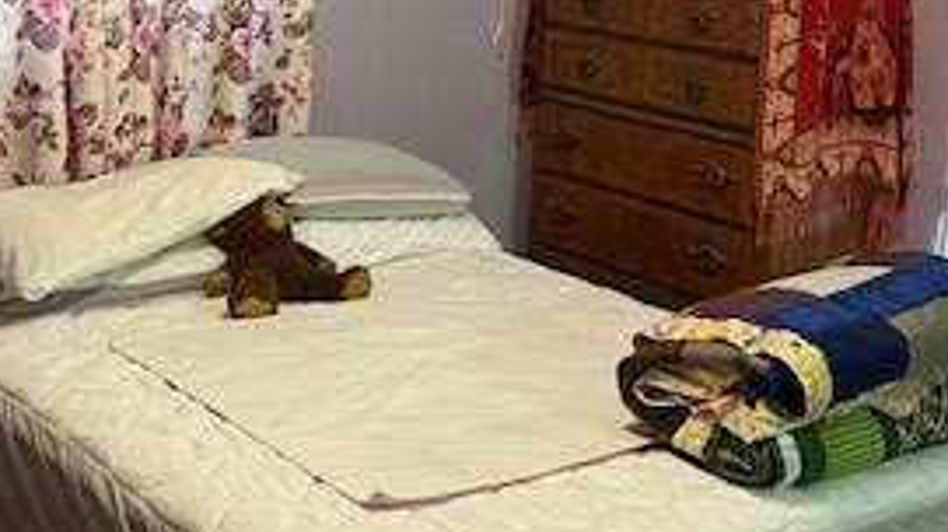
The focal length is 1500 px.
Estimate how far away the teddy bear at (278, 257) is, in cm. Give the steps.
Endpoints: (204, 284), (372, 283)
Actual size ≈ 35.1 cm
Size in the image = √((372 − 204)² + (284 − 283)²) = 168 px
Depth = focal length × actual size / size in the image = 1500 × 35.1 / 168 = 313.4 cm
